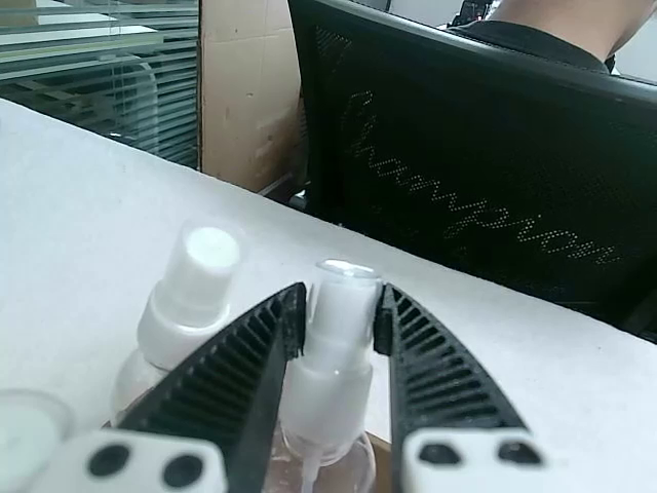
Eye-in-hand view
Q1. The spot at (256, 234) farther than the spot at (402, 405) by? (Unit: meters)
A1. 0.283

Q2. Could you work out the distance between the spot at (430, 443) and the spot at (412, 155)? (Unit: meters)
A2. 0.400

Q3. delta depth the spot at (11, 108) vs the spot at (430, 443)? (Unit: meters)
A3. 0.417

